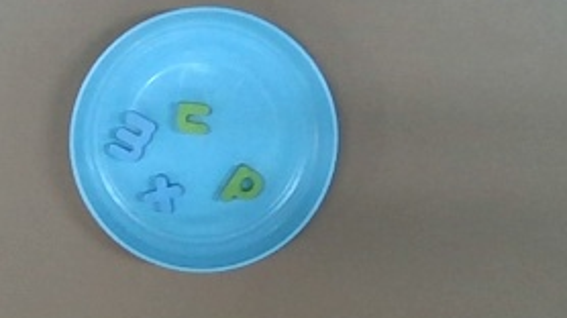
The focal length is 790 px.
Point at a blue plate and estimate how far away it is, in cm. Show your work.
Pixel: (204, 119)
Endpoints: (70, 138), (337, 138)
Size in the image = 337 - 70 = 267 px
Real size: about 19.9 cm
Depth = focal length * real size / size in the image = 790 * 19.9 / 267 = 58.9 cm
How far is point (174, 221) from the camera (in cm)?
61.1
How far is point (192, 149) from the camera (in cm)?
60.8
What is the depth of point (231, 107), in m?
0.607
